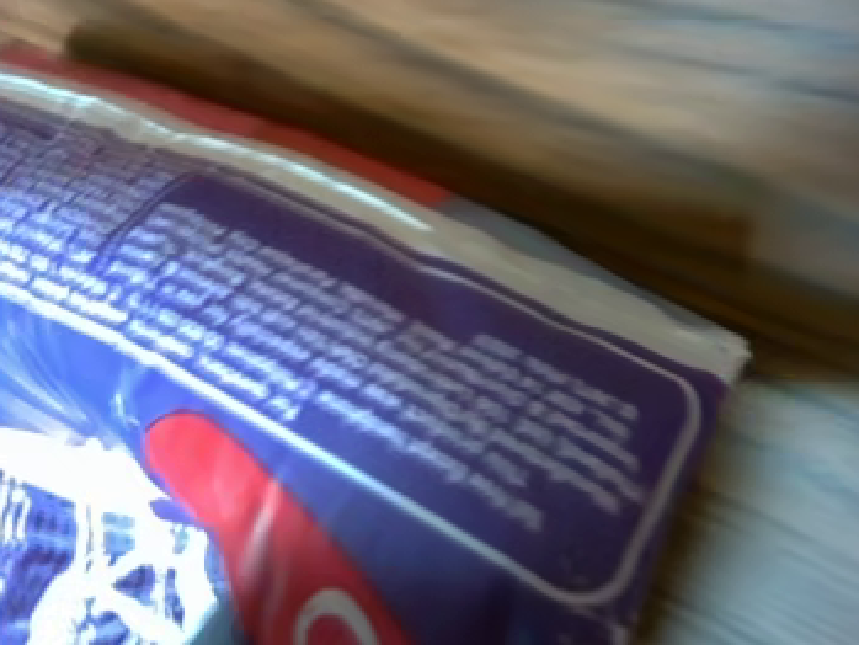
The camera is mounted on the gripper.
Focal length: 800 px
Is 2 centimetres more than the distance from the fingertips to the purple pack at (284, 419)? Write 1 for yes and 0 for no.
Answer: 0
